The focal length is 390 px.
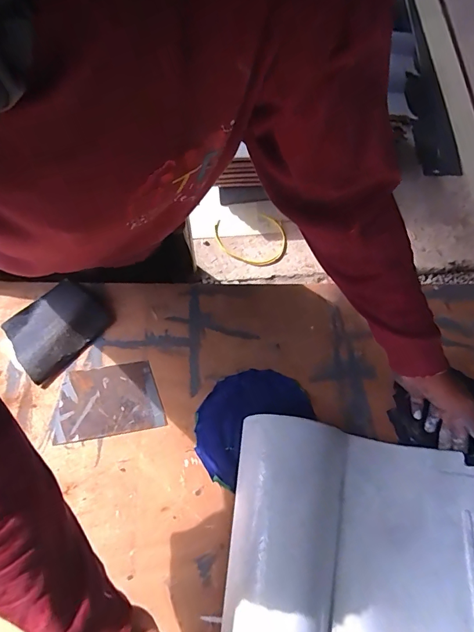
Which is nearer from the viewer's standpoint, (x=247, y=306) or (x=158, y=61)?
(x=158, y=61)

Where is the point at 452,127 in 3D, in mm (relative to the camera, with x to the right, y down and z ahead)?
(988, -863, 1808)

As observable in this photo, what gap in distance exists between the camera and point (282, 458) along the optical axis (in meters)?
0.511

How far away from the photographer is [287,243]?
155.0cm

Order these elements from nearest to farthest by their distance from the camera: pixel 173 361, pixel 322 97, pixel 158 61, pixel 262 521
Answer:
pixel 158 61 → pixel 322 97 → pixel 262 521 → pixel 173 361

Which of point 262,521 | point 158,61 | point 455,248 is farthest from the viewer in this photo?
point 455,248

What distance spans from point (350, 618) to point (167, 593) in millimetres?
216

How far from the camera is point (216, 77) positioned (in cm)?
22.7

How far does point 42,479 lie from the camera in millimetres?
311

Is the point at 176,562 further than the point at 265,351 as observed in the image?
No

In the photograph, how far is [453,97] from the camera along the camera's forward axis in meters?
1.869

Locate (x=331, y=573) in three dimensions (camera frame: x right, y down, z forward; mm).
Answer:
(108, 295, 452)

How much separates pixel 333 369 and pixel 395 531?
8.92 inches

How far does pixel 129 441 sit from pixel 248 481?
0.169 m

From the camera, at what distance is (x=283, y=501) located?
48.6 cm

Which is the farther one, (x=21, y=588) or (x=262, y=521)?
(x=262, y=521)

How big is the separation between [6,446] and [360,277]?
0.374m

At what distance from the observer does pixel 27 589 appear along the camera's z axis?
0.922 feet

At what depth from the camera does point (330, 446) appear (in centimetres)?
52.6

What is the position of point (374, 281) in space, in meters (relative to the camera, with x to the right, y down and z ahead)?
(0.153, -0.038, 0.439)

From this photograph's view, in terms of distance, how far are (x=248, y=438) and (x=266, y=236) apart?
113.0cm

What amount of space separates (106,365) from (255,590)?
13.53 inches

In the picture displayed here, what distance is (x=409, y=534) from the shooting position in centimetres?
50.4
